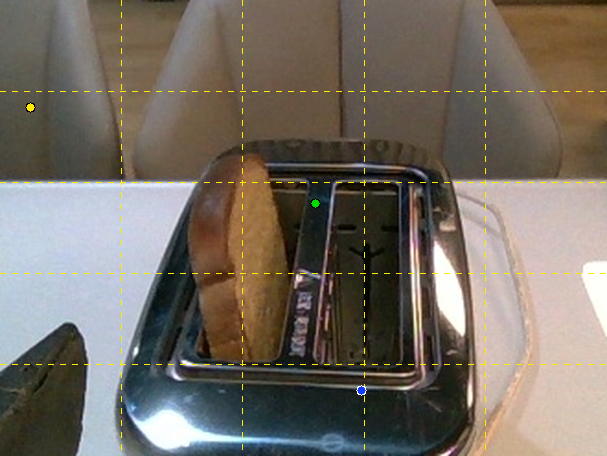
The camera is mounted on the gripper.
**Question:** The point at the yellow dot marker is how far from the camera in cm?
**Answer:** approximately 95.2 centimeters

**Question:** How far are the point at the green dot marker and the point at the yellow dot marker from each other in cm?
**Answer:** approximately 66.2 centimeters

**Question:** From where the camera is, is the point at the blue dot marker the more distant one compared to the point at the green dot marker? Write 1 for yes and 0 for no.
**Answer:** 0

